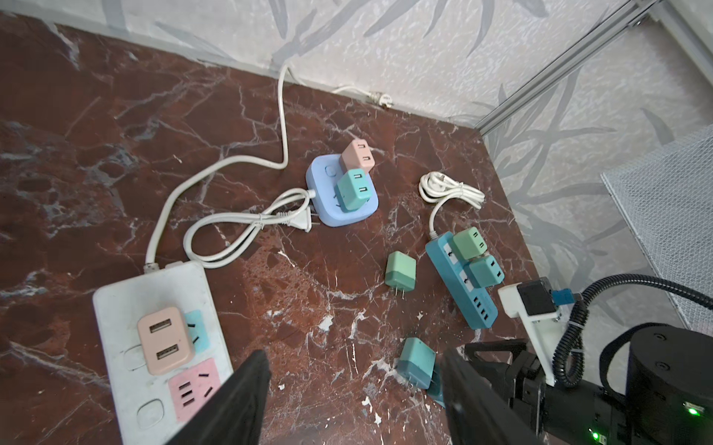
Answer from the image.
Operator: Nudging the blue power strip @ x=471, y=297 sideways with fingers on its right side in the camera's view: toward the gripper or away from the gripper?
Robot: toward the gripper
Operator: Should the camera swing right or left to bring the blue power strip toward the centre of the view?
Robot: right
